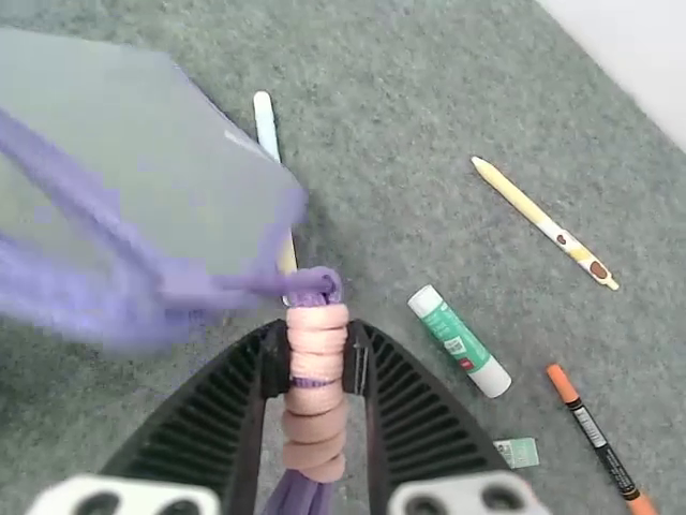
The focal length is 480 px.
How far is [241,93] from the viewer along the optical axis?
1.063 feet

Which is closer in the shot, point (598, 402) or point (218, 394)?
point (218, 394)

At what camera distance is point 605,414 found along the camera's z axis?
33.5cm

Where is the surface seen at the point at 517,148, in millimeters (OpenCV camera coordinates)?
(126, -84, 372)

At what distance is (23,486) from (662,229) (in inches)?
18.18

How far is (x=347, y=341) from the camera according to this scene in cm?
12.6

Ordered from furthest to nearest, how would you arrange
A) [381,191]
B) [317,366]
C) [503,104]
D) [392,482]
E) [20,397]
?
[503,104], [381,191], [20,397], [317,366], [392,482]

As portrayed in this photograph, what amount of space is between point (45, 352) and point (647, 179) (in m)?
0.45

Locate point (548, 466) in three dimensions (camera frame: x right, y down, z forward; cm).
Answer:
(12.7, 13.5, 31.5)

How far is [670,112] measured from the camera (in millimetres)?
404

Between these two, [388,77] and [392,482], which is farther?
[388,77]

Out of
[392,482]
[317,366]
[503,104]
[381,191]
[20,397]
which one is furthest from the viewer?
[503,104]

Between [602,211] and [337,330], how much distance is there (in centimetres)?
32.6

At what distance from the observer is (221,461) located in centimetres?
8.3

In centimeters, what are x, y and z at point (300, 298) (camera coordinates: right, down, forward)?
(-1.4, 1.1, 12.7)

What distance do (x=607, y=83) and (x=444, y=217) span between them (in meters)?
0.21

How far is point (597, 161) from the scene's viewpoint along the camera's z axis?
0.39 meters

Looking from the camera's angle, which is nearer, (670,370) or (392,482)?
(392,482)

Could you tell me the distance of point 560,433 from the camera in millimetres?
323

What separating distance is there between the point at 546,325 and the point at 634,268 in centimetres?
9.4

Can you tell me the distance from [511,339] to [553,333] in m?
0.03

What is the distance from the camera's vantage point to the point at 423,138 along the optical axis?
352 millimetres

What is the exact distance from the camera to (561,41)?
41.1 centimetres
